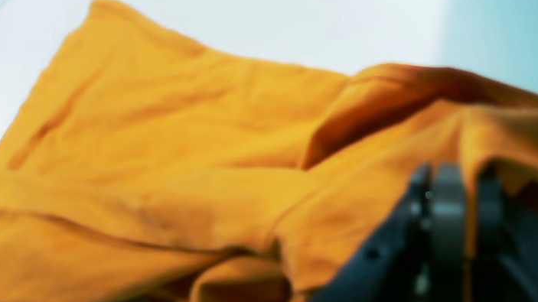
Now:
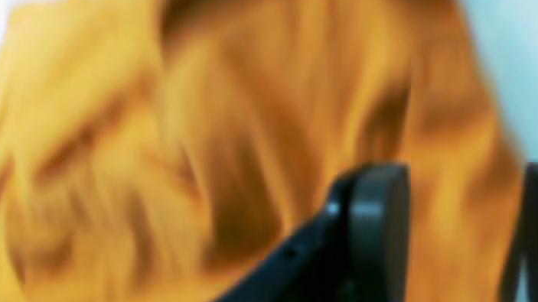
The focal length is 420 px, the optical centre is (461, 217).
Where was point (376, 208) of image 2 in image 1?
moved
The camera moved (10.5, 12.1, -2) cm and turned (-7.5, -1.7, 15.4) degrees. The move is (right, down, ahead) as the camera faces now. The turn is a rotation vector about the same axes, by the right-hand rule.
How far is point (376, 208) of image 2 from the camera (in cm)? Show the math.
Same point in image 1: it moved, so can't triangulate
Estimated depth ~ 8.8 cm
